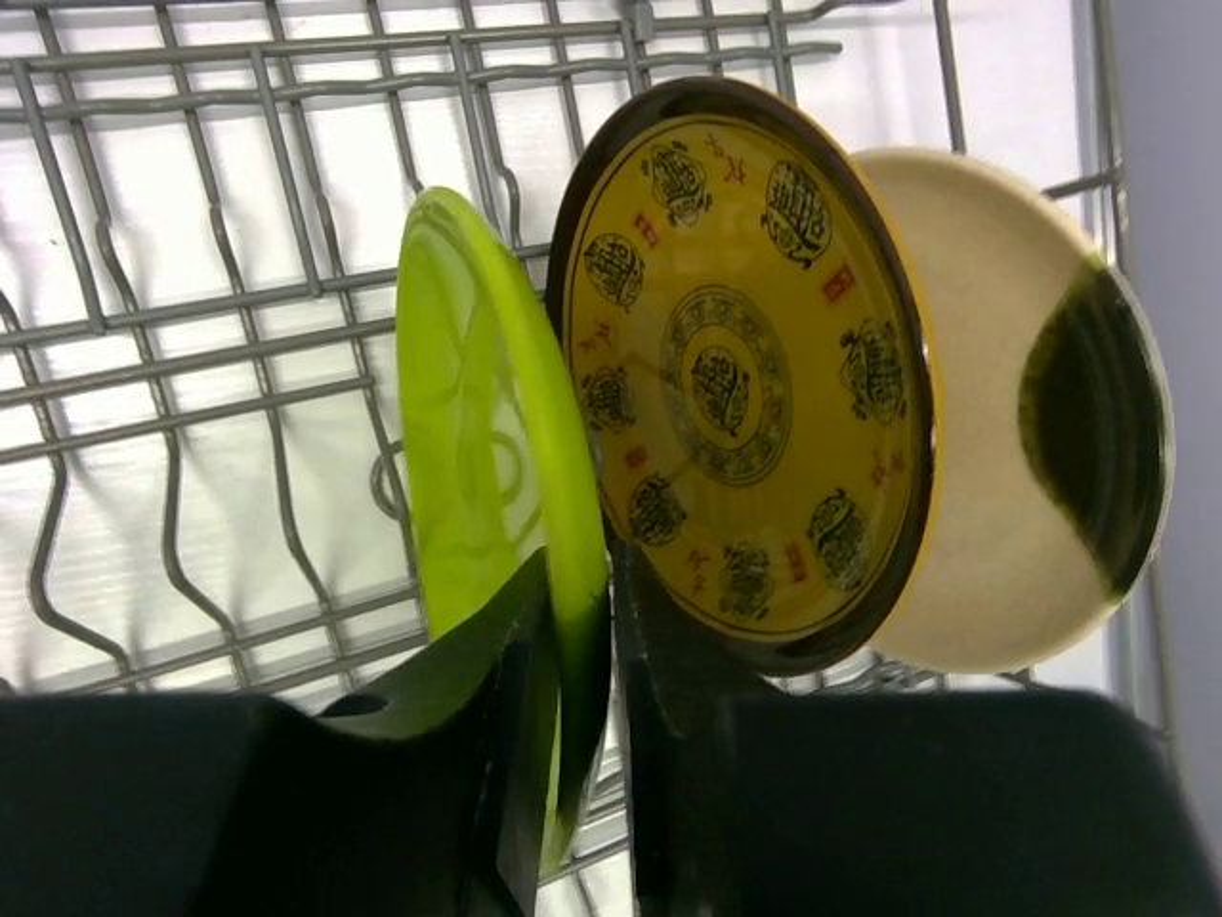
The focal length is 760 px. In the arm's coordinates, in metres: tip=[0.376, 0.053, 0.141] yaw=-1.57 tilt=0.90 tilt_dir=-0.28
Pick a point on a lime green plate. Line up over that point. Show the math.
Lime green plate: at (503, 488)
Spot straight below the gripper: (528, 533)
Gap right in the image ~ -0.005 m
Gap up in the image ~ 0.012 m
Image right, in the arm's axes = (cos(yaw), sin(yaw)) = (cos(-1.57), sin(-1.57)) = (0.001, -1.000)
Image up, in the arm's axes = (-sin(yaw), cos(yaw)) = (1.000, 0.001)
Move = gap right * image right + gap up * image up = -0.005 * (0.001, -1.000) + 0.012 * (1.000, 0.001) = (0.012, 0.005) m
Goal = tip + move = (0.376, 0.053) + (0.012, 0.005) = (0.388, 0.058) m
Length of the move = sqrt(0.012**2 + 0.005**2) = 0.013 m
Lined up before the move (within 0.02 m)? 0.013 < 0.02, so yes
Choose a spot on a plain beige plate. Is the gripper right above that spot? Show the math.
Plain beige plate: at (1054, 425)
Spot straight below the gripper: (528, 533)
Gap right in the image ~ 0.120 m
Gap up in the image ~ 0.027 m
Image right, in the arm's axes = (cos(yaw), sin(yaw)) = (cos(-1.57), sin(-1.57)) = (0.001, -1.000)
Image up, in the arm's axes = (-sin(yaw), cos(yaw)) = (1.000, 0.001)
Move = gap right * image right + gap up * image up = 0.120 * (0.001, -1.000) + 0.027 * (1.000, 0.001) = (0.027, -0.120) m
Goal = tip + move = (0.376, 0.053) + (0.027, -0.120) = (0.403, -0.067) m
Length of the move = sqrt(0.027**2 + (-0.120)**2) = 0.123 m
Lined up (within 0.02 m)? 0.123 >= 0.02, so no
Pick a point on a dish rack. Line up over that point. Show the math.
Dish rack: at (214, 167)
Spot straight below the gripper: (528, 533)
Gap right in the image ~ -0.081 m
Gap up in the image ~ 0.105 m
Image right, in the arm's axes = (cos(yaw), sin(yaw)) = (cos(-1.57), sin(-1.57)) = (0.001, -1.000)
Image up, in the arm's axes = (-sin(yaw), cos(yaw)) = (1.000, 0.001)
Move = gap right * image right + gap up * image up = -0.081 * (0.001, -1.000) + 0.105 * (1.000, 0.001) = (0.105, 0.081) m
Goal = tip + move = (0.376, 0.053) + (0.105, 0.081) = (0.481, 0.134) m
Length of the move = sqrt(0.105**2 + 0.081**2) = 0.133 m
Lined up before the move (within 0.02 m)? 0.133 >= 0.02, so no
